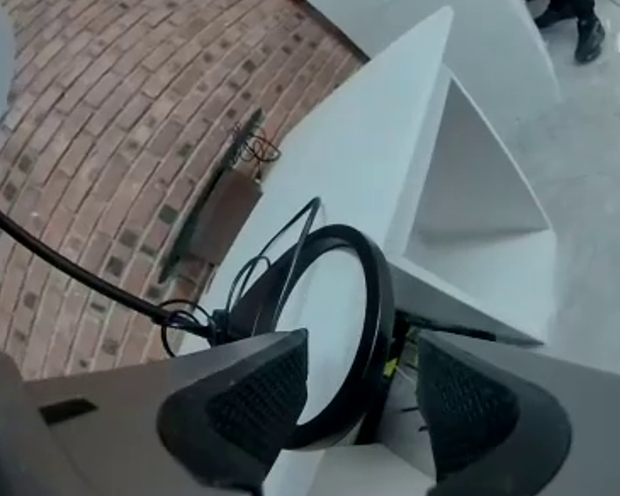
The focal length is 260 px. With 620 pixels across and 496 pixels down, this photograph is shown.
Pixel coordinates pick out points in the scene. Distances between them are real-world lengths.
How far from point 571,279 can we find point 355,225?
0.743 meters

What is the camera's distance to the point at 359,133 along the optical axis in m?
0.263

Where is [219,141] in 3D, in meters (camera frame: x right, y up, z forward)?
(-0.266, 0.295, 0.698)

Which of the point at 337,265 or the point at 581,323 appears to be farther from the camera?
the point at 581,323

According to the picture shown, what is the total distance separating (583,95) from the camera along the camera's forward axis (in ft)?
1.715

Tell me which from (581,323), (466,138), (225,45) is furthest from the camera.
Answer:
(225,45)

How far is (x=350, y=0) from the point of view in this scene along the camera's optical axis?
673mm

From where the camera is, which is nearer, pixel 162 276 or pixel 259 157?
pixel 162 276

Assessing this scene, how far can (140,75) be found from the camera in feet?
1.913

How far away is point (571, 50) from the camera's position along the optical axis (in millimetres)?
572

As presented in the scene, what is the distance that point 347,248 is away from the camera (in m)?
0.168

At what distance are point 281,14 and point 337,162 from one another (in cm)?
93.2

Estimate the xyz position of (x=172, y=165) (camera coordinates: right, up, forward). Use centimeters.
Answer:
(-37.2, 20.7, 64.4)

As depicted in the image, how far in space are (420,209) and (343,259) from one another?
0.643 m

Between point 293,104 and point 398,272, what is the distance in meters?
0.756

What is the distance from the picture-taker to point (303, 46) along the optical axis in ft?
2.643

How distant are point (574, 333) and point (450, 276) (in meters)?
0.412

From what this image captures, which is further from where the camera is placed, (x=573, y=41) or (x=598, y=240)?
(x=573, y=41)

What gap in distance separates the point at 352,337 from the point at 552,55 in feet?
5.069

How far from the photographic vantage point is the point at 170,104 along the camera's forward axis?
0.630m

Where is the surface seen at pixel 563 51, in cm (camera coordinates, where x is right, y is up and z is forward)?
(114.3, 89.9, 61.3)

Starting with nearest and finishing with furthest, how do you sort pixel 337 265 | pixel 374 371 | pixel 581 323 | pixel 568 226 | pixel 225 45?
pixel 374 371 < pixel 337 265 < pixel 581 323 < pixel 568 226 < pixel 225 45

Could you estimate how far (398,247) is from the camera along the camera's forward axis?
0.232 metres
